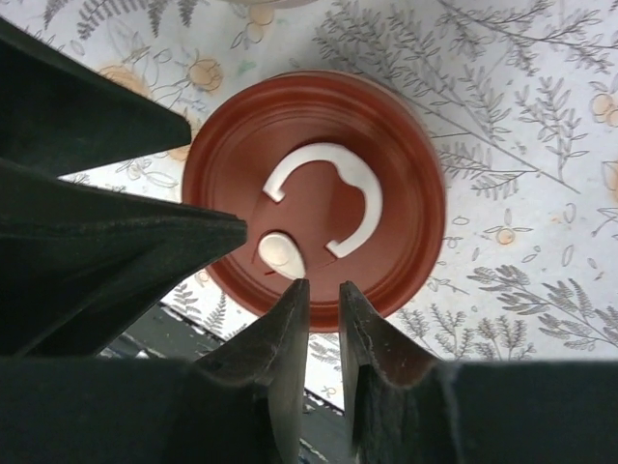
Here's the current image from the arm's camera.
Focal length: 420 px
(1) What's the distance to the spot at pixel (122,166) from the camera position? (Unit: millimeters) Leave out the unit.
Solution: 261
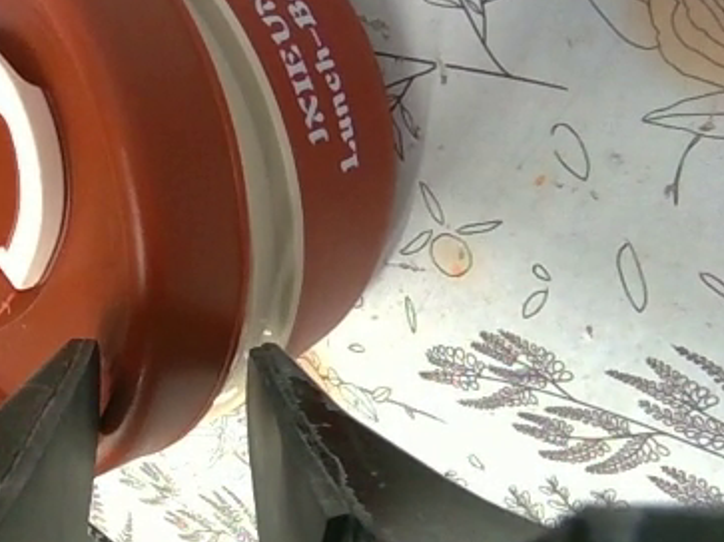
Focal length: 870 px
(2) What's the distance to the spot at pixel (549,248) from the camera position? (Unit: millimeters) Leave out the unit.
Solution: 171
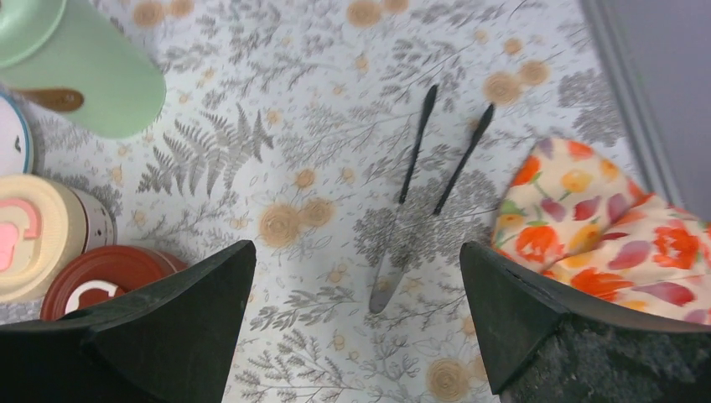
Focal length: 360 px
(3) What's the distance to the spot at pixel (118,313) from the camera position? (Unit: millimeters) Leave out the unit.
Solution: 75
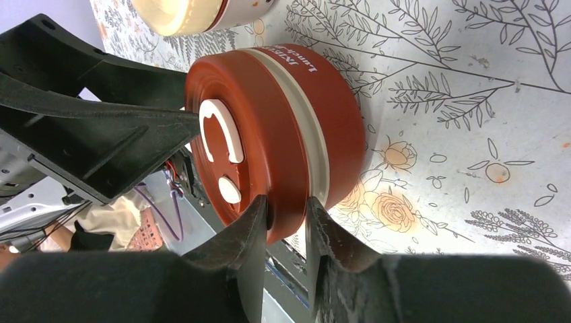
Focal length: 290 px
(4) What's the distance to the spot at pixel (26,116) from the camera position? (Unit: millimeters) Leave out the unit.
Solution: 152
